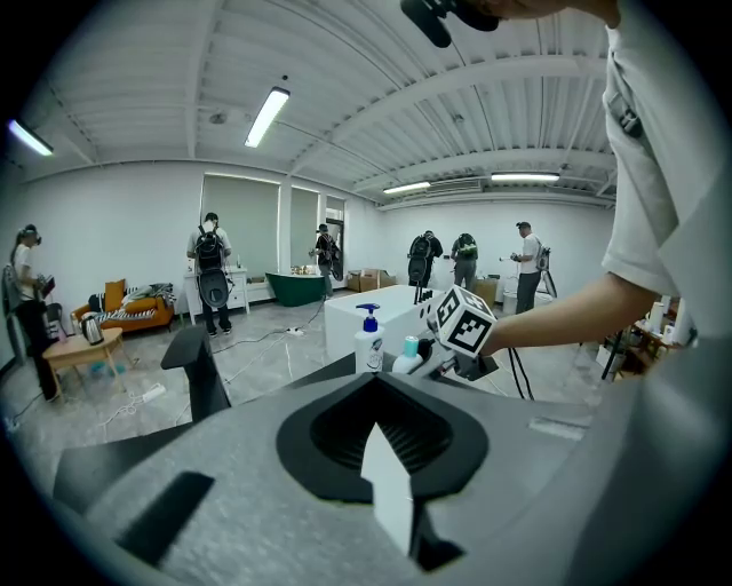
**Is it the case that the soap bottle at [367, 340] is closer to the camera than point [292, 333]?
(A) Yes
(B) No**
A

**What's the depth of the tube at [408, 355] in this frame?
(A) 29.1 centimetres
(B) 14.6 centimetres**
A

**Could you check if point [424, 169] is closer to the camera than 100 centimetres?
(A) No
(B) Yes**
A

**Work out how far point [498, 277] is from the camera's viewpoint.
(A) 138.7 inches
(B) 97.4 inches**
A

